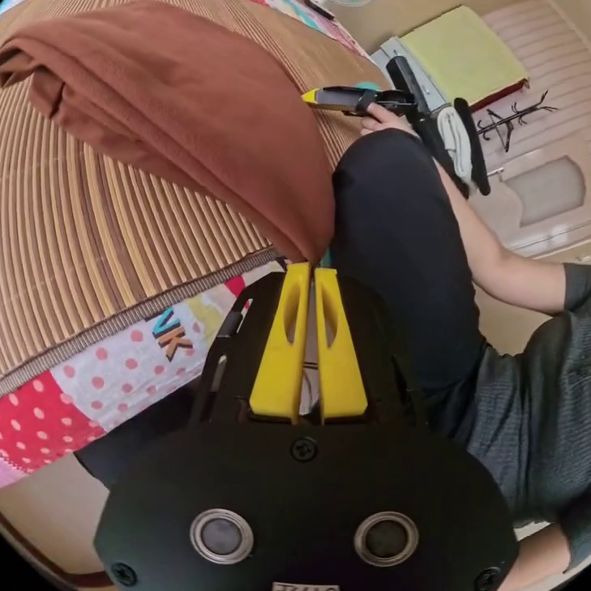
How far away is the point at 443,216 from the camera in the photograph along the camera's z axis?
25.1cm

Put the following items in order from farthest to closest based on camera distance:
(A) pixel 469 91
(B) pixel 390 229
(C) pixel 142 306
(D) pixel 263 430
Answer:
(A) pixel 469 91 > (B) pixel 390 229 > (C) pixel 142 306 > (D) pixel 263 430

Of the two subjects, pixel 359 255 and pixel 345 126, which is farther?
pixel 345 126

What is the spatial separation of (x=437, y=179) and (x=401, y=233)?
0.107m

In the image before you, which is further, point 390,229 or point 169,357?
point 390,229

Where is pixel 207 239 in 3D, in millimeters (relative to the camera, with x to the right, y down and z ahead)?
(-89, -55, 218)

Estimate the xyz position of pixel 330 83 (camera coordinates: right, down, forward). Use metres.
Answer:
(0.089, -0.603, 0.473)

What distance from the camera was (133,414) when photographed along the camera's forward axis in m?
0.175

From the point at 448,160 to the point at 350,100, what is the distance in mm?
687

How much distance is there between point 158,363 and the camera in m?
0.183

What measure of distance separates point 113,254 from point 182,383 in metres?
0.140

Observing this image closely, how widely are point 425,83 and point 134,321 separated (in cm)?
270.1

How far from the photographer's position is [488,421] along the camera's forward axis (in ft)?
0.850

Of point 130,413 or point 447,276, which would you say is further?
point 447,276

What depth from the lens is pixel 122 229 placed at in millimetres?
166

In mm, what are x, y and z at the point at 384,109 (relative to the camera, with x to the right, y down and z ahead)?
(158, -335, 305)

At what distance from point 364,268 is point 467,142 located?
0.947 metres

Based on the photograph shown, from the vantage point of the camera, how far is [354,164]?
272 mm

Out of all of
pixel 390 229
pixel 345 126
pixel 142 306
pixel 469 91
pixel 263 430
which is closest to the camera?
pixel 263 430

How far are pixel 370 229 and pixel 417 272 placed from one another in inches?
3.34

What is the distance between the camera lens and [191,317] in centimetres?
20.1

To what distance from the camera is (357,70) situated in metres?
0.674

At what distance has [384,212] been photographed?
261mm
